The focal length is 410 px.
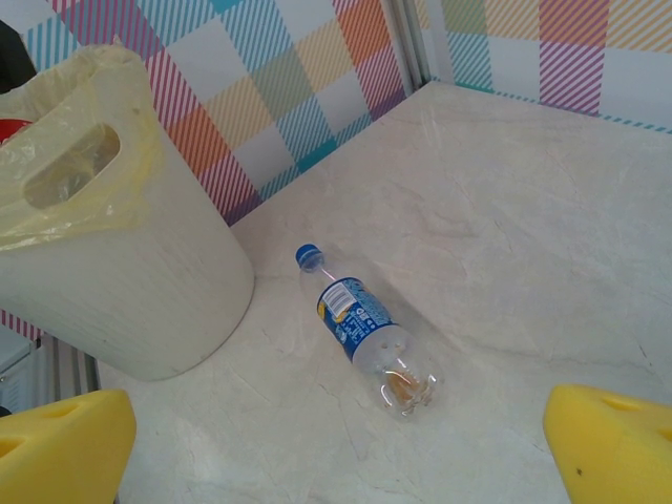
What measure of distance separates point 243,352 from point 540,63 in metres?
0.547

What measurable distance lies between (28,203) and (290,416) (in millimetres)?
289

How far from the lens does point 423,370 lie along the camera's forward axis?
360mm

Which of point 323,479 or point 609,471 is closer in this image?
point 609,471

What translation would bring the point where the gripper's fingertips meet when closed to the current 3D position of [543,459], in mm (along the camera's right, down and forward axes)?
(155, 117, 208)

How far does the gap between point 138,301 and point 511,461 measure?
0.353m

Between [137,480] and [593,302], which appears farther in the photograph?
[137,480]

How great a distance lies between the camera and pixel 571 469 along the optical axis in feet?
0.274

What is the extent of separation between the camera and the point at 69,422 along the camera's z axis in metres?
0.074

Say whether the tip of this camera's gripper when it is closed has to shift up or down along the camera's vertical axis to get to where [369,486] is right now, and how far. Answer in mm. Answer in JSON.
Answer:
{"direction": "down", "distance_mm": 154}

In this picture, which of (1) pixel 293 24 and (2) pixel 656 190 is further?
(1) pixel 293 24

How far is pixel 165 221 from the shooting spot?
0.386 m

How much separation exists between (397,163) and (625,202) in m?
0.290

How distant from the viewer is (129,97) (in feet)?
1.141

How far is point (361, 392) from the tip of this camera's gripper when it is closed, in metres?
0.313

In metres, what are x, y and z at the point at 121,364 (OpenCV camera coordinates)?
(-0.237, 0.126, 0.463)

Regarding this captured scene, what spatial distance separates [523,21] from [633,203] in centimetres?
29.2

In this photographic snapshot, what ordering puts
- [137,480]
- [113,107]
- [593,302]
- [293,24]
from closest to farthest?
1. [113,107]
2. [593,302]
3. [137,480]
4. [293,24]

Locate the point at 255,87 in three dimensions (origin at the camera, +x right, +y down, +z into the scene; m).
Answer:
(-0.119, -0.261, 0.648)

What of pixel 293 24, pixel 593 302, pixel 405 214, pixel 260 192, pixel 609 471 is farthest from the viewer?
pixel 260 192

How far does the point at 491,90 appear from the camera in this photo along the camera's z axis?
2.183 ft

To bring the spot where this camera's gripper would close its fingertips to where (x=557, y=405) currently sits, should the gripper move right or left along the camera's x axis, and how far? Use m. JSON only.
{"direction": "right", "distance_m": 0.047}

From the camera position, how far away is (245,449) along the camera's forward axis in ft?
1.294

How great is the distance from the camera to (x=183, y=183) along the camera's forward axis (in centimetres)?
40.8

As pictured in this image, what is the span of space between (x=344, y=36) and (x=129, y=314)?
0.554 metres

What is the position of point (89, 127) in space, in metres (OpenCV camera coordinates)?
(-0.190, -0.099, 0.321)

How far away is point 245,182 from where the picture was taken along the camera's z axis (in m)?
0.712
